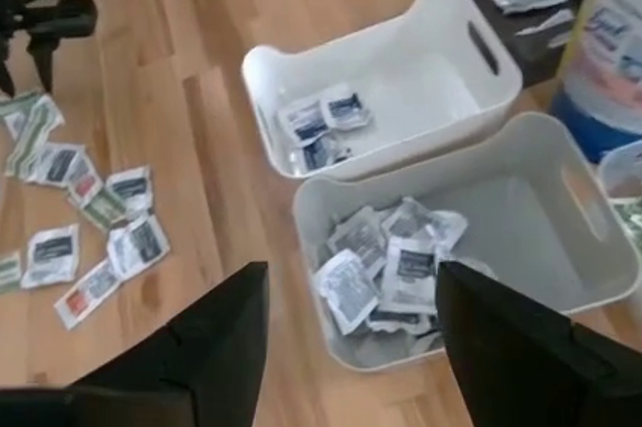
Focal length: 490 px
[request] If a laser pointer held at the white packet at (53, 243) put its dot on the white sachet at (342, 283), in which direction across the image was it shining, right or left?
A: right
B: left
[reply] A
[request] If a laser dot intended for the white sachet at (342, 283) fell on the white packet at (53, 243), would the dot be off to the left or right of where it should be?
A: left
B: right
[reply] A
